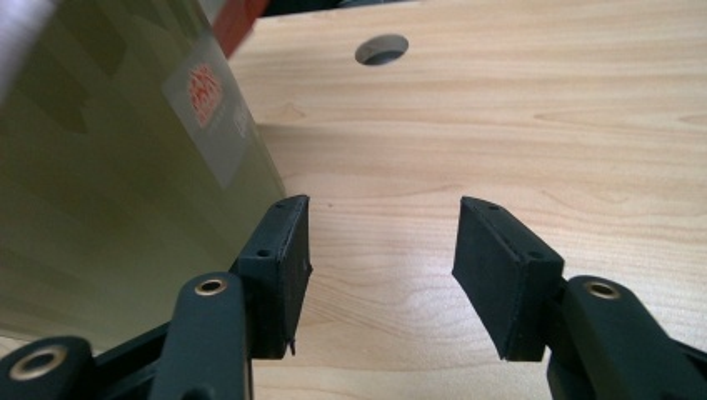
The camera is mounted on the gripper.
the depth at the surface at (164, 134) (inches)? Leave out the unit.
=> 5.5
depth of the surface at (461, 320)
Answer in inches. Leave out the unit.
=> 6.9
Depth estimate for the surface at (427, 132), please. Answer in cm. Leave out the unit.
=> 25.3
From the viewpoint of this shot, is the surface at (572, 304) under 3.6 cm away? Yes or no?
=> No.
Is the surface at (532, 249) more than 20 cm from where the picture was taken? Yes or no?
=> No.
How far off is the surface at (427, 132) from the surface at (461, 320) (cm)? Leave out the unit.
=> 13.2
